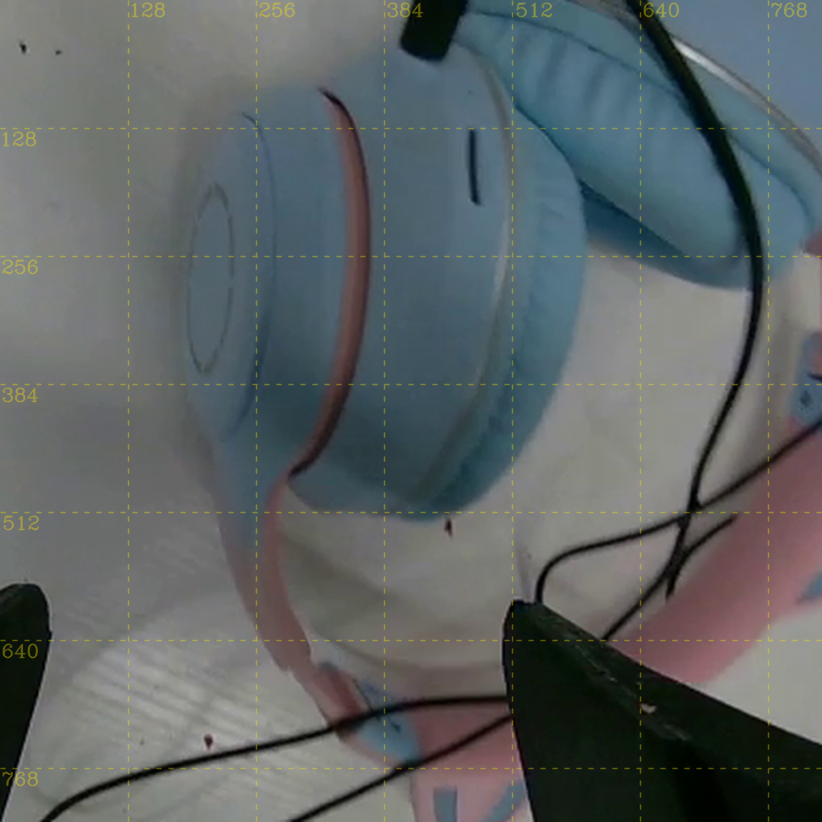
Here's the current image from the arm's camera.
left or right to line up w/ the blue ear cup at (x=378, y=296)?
right
